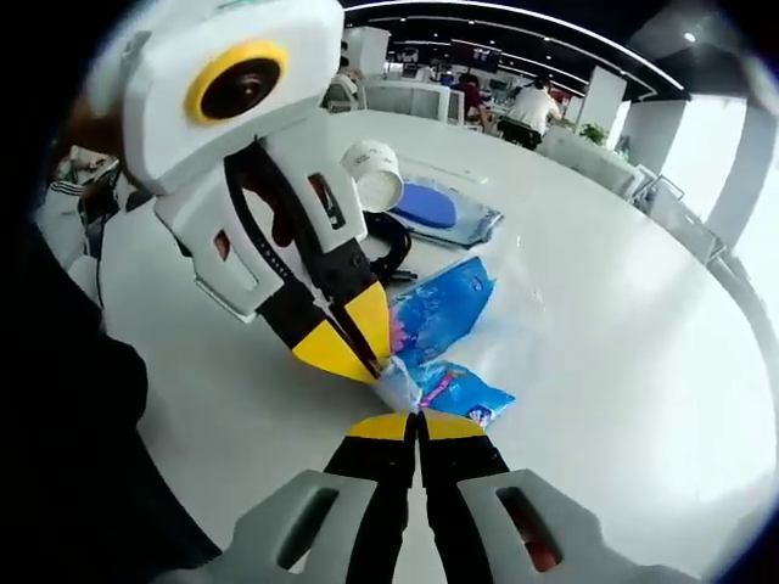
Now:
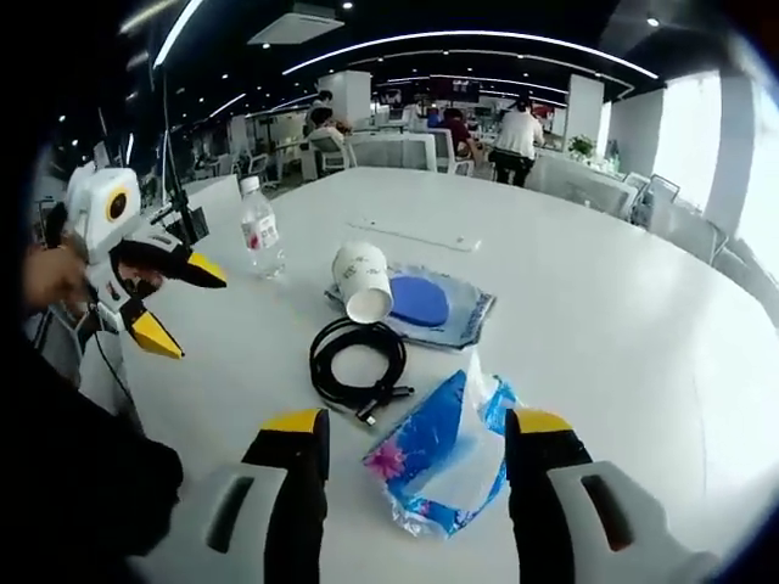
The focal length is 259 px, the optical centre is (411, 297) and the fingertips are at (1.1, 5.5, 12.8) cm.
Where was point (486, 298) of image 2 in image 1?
[494, 214]
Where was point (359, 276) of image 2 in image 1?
[372, 162]
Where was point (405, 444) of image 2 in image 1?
[410, 320]
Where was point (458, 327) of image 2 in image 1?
[465, 231]
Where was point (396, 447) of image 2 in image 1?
[398, 319]
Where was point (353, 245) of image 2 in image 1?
[366, 141]
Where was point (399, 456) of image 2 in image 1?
[403, 329]
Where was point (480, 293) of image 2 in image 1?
[488, 209]
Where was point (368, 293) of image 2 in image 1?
[381, 175]
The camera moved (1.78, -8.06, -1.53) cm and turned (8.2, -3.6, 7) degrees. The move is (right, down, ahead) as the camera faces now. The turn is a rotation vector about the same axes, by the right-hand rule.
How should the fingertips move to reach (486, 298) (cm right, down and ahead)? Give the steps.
Match in image 1: (494, 214)
Lens distortion: too large to triangulate
Depth ≈ 34.1 cm
Right of the camera ≈ 10.2 cm
Down from the camera ≈ 0.2 cm
Offset = (right, down, depth) - fingertips = (10.2, 0.2, 34.1) - (1.1, 5.5, 12.8) = (9.1, -5.3, 21.3) cm
Is that point where the fingertips would close? no
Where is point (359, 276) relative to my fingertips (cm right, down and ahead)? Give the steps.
Match in image 1: (372, 162)
Lens distortion: too large to triangulate
Depth ≈ 28.6 cm
Right of the camera = (x - centre x) · depth / focal length = (359 - 411) · 28.6 / 259 = -5.7 cm
Down from the camera = (y - centre y) · depth / focal length = (276 - 297) · 28.6 / 259 = -2.3 cm
Offset = (right, down, depth) - fingertips = (-5.7, -2.3, 28.6) - (1.1, 5.5, 12.8) = (-6.8, -7.8, 15.8) cm
Is that point where the fingertips would close? no
